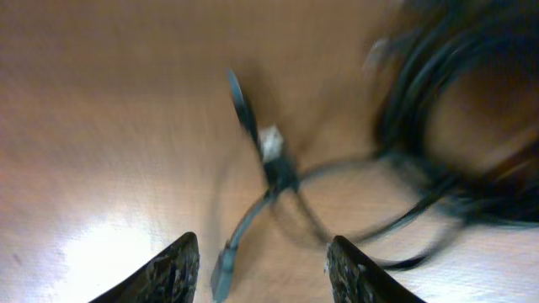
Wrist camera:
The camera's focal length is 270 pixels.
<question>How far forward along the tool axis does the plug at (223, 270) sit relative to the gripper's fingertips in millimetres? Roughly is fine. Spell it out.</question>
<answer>thirty-six millimetres</answer>
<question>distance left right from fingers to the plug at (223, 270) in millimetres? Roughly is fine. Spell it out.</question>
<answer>twenty-five millimetres to the left</answer>
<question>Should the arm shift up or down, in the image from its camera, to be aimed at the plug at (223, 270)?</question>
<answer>down</answer>
